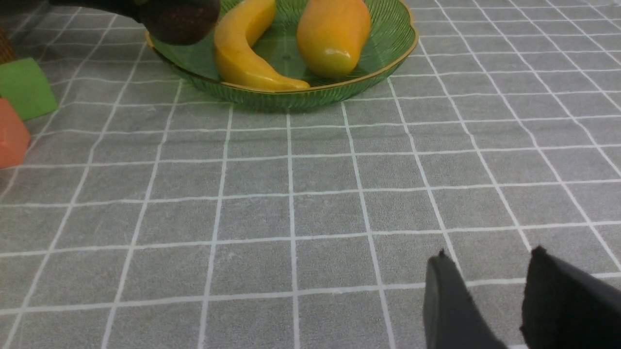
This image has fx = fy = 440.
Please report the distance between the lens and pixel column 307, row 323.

Somewhere near 22.8 cm.

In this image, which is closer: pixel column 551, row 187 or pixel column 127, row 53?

Pixel column 551, row 187.

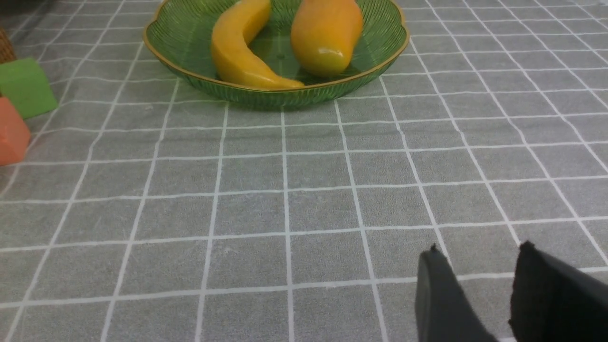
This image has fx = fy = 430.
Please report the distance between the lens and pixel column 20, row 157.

Somewhere near 31.5 cm.

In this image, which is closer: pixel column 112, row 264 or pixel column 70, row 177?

Pixel column 112, row 264.

